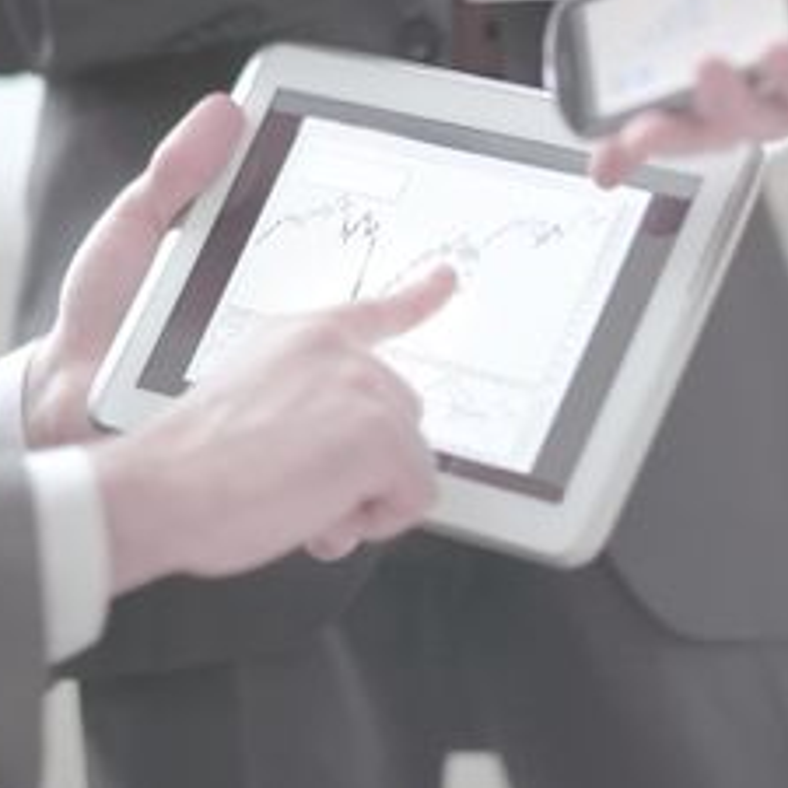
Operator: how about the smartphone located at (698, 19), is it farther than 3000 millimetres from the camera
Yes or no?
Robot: no
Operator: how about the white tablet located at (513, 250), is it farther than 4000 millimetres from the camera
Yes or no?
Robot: no
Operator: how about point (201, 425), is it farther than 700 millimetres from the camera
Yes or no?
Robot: yes
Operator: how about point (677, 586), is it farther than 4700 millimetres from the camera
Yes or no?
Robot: no
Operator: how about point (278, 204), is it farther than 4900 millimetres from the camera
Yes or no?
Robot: no
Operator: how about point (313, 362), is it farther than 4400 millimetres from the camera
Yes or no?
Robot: no
